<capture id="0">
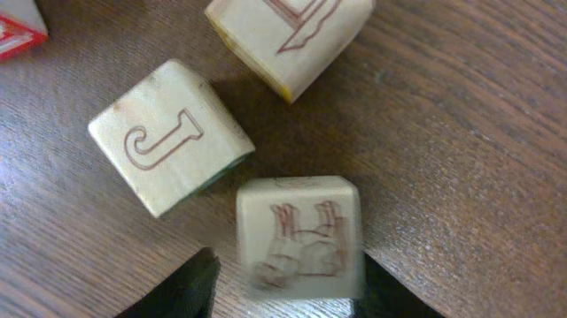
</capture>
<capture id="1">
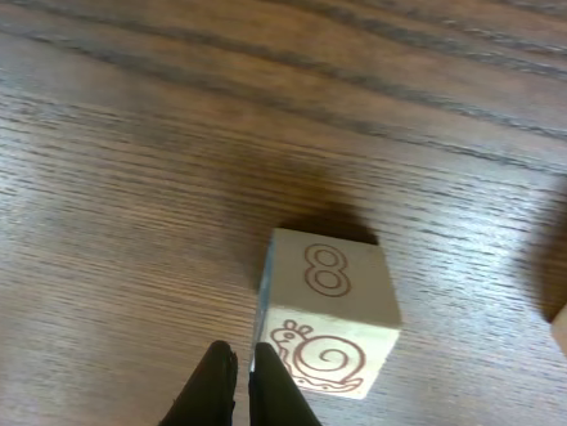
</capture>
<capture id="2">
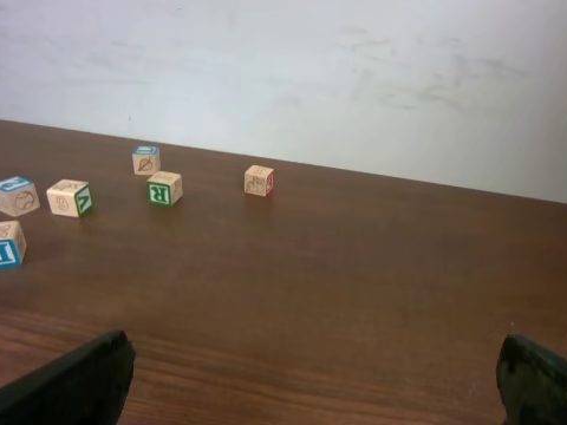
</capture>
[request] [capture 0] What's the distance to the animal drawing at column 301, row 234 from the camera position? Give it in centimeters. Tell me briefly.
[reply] Roughly 7.3 cm from the viewpoint.
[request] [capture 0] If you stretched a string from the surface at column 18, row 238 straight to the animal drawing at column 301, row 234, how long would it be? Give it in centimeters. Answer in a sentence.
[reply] I get 11.1 cm.
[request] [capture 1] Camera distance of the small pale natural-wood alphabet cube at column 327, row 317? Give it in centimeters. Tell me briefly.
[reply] Looks like 9.3 cm.
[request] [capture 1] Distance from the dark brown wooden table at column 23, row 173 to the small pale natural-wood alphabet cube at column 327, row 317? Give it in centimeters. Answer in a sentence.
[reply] That's roughly 9.1 cm.
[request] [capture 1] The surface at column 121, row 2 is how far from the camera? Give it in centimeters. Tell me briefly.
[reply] Depth: 8.6 cm.
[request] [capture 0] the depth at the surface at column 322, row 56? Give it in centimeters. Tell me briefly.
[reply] About 7.4 cm.
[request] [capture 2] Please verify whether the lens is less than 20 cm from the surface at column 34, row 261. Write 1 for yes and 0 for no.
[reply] 0
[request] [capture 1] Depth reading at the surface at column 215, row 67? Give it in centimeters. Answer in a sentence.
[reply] I'd say 9.3 cm.
